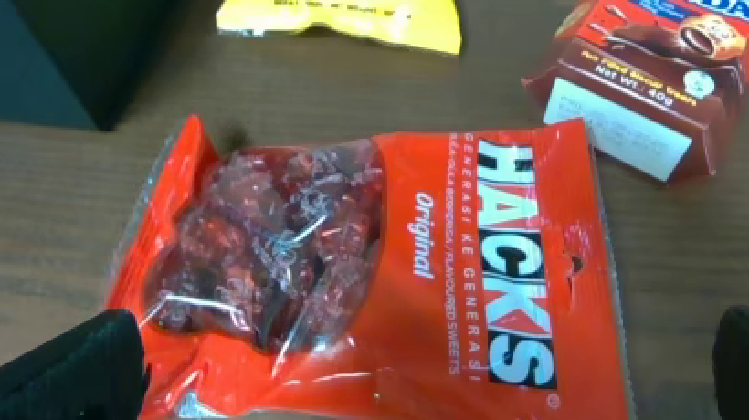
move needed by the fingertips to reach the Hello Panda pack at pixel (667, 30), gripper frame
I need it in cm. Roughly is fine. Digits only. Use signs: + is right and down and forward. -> (+10, -1, +16)
